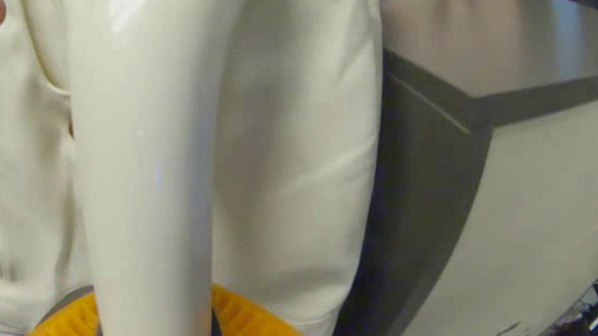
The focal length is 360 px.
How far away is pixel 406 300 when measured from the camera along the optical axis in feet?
0.731

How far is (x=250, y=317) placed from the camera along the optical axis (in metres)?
0.114

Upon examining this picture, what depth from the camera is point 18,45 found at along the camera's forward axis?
11.8cm

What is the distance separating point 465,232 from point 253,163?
12.5 centimetres

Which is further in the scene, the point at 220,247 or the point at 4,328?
the point at 4,328

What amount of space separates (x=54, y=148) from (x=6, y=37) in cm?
6.9

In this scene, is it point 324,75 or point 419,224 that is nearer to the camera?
point 324,75

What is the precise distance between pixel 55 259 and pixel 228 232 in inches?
4.39

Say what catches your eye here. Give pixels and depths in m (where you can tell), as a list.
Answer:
- cabinet (529, 172)
- garment steamer (155, 118): 0.069 m

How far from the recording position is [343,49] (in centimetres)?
14.8

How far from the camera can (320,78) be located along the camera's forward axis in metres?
0.151

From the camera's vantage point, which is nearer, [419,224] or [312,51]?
[312,51]

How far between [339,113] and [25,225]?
18.5 cm

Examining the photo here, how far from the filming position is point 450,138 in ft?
0.508

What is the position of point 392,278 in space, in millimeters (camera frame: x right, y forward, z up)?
(68, 225, -81)

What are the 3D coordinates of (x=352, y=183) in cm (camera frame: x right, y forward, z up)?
(2.6, 17.4, -0.9)

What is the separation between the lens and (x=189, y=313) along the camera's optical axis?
8.5 cm

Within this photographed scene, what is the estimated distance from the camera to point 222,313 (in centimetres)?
11.5
